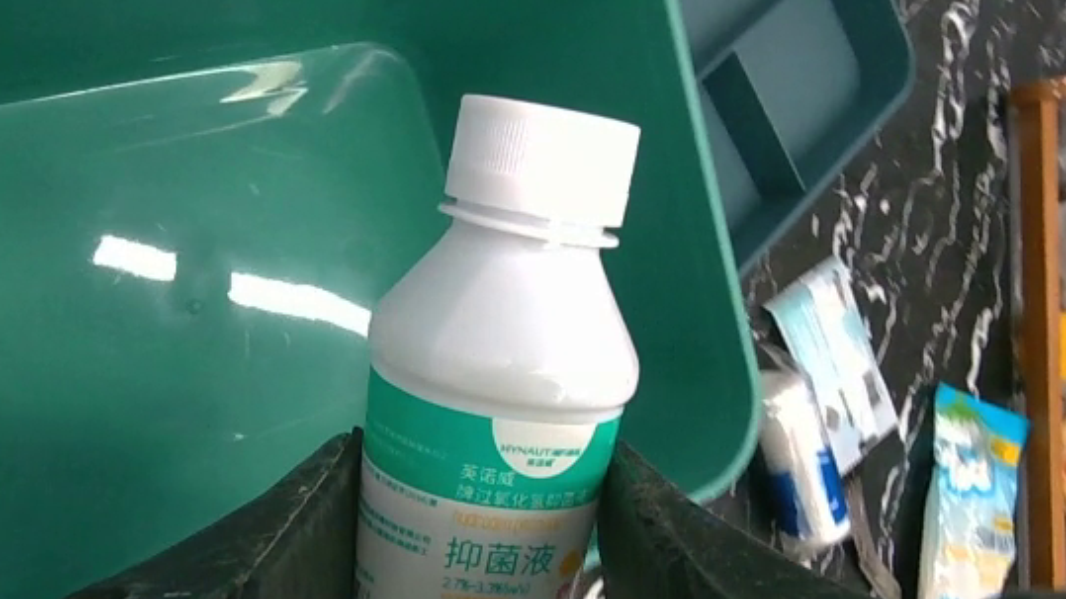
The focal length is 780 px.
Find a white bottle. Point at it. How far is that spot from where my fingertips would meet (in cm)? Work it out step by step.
Where the fingertips would meet: at (480, 460), depth ≈ 14.9 cm
White bottle: at (507, 370), depth ≈ 11.1 cm
Forward = object depth - fingertip depth = 11.1 - 14.9 = -3.8 cm
Right of the fingertips ≈ 0.4 cm
Down from the fingertips ≈ -1.8 cm
Total distance = sqrt(forward^2 + right^2 + down^2) = sqrt((-3.8)^2 + 0.4^2 + (-1.8)^2) = 4.2 cm
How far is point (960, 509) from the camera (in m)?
0.439
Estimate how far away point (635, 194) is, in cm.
22.1
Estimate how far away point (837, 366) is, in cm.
39.3
